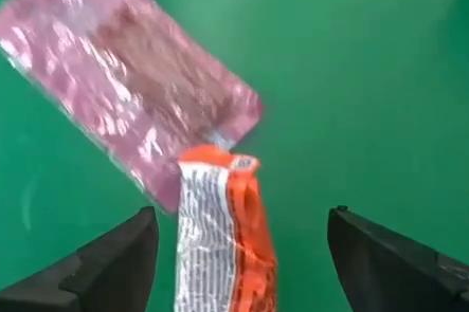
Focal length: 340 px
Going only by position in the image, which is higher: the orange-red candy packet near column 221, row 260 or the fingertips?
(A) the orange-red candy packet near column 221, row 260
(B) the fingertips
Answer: B
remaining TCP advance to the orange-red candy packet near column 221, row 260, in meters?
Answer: 0.007 m
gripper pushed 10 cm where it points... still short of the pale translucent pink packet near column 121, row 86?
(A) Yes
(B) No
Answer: B
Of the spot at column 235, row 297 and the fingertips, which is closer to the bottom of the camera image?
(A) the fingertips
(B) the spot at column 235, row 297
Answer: B
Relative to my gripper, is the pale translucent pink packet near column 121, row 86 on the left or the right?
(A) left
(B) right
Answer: A
